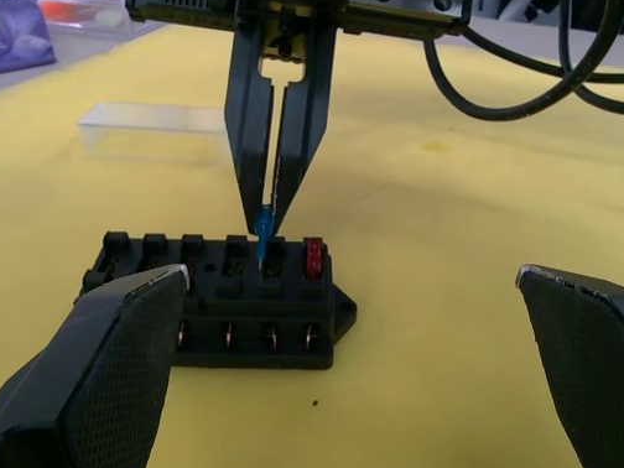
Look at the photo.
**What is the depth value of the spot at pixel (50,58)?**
492 mm

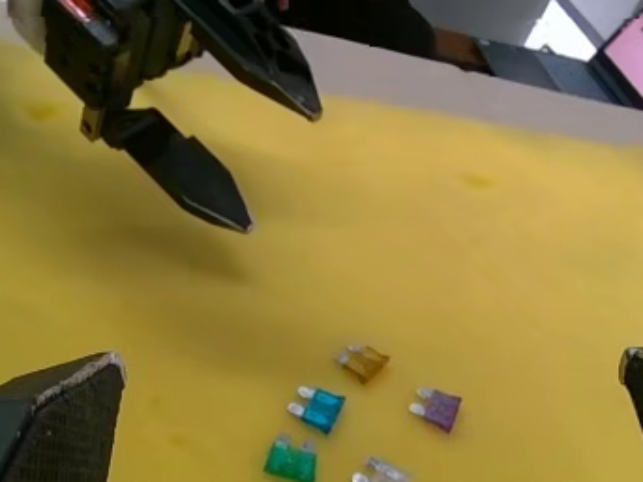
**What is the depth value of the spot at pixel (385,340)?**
321 mm

